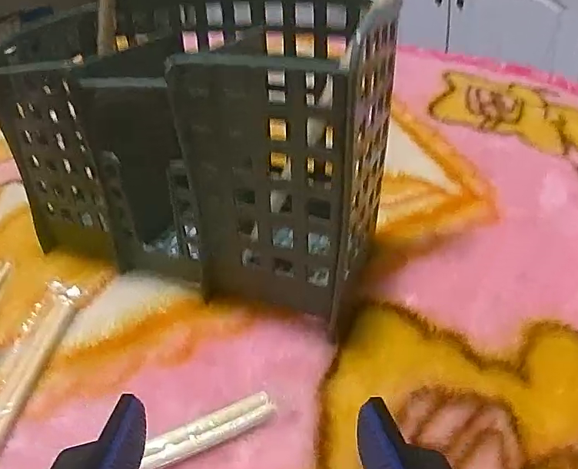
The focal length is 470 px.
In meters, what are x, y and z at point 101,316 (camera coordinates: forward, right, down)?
(0.199, -0.084, 0.036)

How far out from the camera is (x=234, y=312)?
20.0cm

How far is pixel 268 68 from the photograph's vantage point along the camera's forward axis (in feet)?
0.45

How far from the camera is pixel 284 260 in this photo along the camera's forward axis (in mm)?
182

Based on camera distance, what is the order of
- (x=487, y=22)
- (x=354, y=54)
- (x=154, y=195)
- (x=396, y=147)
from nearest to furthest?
(x=354, y=54), (x=154, y=195), (x=396, y=147), (x=487, y=22)

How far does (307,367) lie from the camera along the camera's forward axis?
0.17 m

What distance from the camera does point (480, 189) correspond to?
276 millimetres

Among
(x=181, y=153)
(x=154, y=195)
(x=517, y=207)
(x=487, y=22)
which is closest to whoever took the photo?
(x=181, y=153)

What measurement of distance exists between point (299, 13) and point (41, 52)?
13.3 cm

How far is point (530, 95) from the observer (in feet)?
1.43

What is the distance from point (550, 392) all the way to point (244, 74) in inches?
6.36

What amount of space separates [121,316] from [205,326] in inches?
1.58

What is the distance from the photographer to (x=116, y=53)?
0.18 metres

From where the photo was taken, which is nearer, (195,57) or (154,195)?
(195,57)

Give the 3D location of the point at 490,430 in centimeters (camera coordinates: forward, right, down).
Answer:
(14.8, 7.4, 6.8)

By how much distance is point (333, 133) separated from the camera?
14.3cm

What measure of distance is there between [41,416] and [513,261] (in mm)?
229

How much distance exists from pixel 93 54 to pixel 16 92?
0.214ft

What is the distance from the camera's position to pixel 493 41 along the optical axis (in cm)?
119.2

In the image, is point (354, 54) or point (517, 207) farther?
point (517, 207)

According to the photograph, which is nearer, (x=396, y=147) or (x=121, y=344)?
(x=121, y=344)

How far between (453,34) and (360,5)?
124.8cm

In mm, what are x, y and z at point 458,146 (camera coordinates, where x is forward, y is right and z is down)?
(326, 124, -66)
